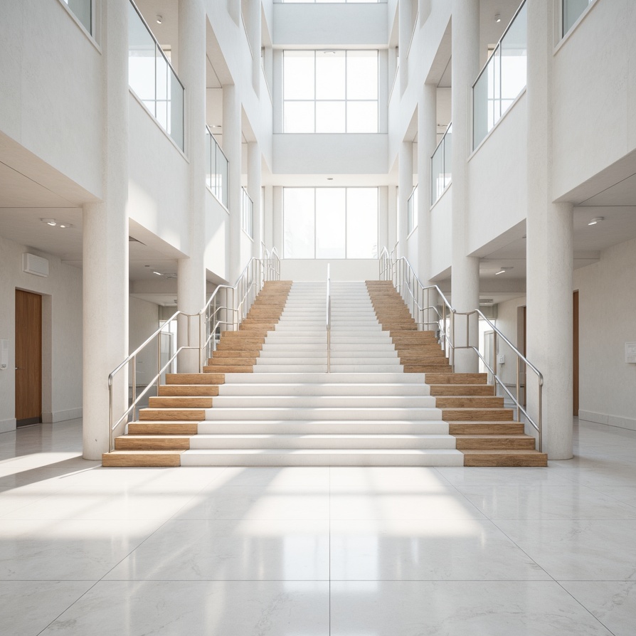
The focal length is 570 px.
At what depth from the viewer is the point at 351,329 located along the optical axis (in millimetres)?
12639

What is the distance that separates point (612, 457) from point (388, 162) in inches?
608

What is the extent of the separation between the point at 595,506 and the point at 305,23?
67.5 ft

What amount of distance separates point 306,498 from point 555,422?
365 cm

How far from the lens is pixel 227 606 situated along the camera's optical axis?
2959 millimetres

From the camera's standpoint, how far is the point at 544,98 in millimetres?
7262

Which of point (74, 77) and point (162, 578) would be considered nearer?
point (162, 578)

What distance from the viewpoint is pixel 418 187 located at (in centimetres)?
1410

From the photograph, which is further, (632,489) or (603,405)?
(603,405)

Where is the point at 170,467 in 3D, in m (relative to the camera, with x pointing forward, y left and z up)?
(6.82, 1.77, -1.79)

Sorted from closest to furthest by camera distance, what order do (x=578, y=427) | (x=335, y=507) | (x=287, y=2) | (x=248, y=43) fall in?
(x=335, y=507) → (x=578, y=427) → (x=248, y=43) → (x=287, y=2)

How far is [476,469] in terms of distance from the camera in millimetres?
6661

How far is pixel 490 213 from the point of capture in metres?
9.34

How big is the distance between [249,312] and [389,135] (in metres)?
10.5

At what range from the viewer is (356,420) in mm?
7821

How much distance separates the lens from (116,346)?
7420 mm

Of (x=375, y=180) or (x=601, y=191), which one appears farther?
(x=375, y=180)

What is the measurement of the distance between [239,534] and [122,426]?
12.8 feet

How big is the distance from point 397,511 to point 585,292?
8.97m

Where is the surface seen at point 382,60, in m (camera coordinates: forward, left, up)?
(21.68, -2.41, 9.64)

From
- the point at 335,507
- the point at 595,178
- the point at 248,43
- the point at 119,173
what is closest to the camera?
the point at 335,507

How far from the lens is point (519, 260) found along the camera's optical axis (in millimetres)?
11817

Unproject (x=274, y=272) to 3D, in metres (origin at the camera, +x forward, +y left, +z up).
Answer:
(19.75, 1.50, 1.55)
